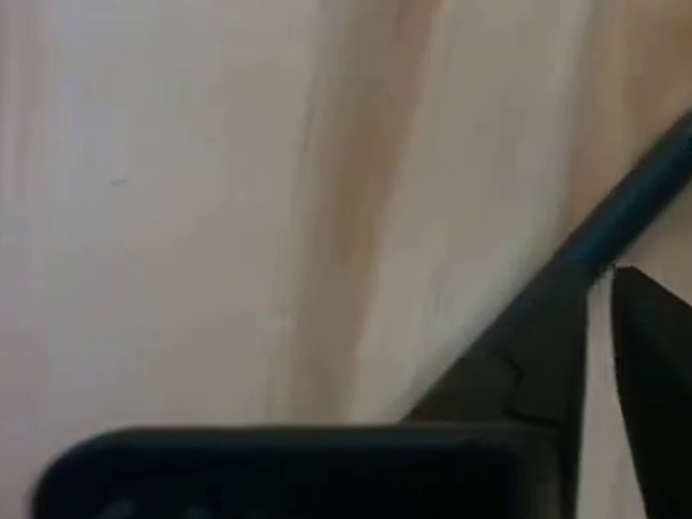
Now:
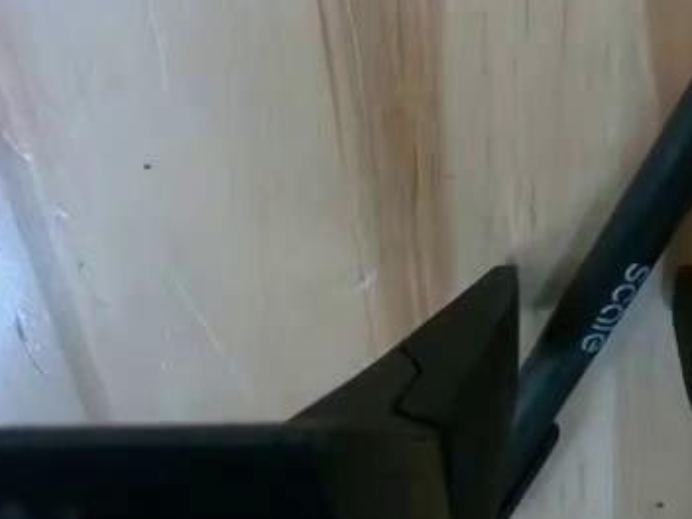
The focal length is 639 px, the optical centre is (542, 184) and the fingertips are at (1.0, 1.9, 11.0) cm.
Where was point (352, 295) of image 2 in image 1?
[271, 328]
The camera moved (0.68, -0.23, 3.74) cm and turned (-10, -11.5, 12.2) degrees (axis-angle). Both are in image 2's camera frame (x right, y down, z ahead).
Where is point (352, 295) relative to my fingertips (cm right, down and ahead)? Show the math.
Match in image 1: (271, 328)
Lens distortion: small
Without the rotation = (271, 328) rotated by (10, 11.5, -12.2) degrees = (438, 246)
Shift in x = 438 - 352 = 86 px
Pixels from centre = 438 - 542 = -104 px
Depth = (focal length * move right - pixels from centre * move ahead) / shift = (639 * 0.68 - (-104) * 3.74) / 86 = (434.52 - (-388.96)) / 86 = 823.48 / 86 = 9.6 cm
Right of the camera = (x - centre x) * depth / focal length = (352 - 542) * 9.6 / 639 = -2.9 cm
Down from the camera = (y - centre y) * depth / focal length = (295 - 184) * 9.6 / 639 = 1.7 cm
Offset = (right, down, depth) - fingertips = (-2.9, 1.7, 9.6) - (1.0, 1.9, 11.0) = (-3.9, -0.2, -1.4) cm
Is that point where the fingertips would close? maybe
